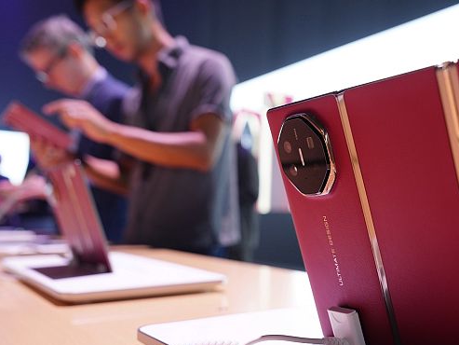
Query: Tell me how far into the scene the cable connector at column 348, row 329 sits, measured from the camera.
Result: That's 47.6 centimetres.
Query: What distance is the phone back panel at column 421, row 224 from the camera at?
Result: The depth is 43.9 centimetres.
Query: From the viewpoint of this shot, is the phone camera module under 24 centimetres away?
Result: no
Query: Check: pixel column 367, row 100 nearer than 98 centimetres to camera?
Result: yes
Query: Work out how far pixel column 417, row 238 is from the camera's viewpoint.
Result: Somewhere near 44.1 centimetres.
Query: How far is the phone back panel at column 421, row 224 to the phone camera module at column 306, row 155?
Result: Somewhere around 7.0 centimetres.
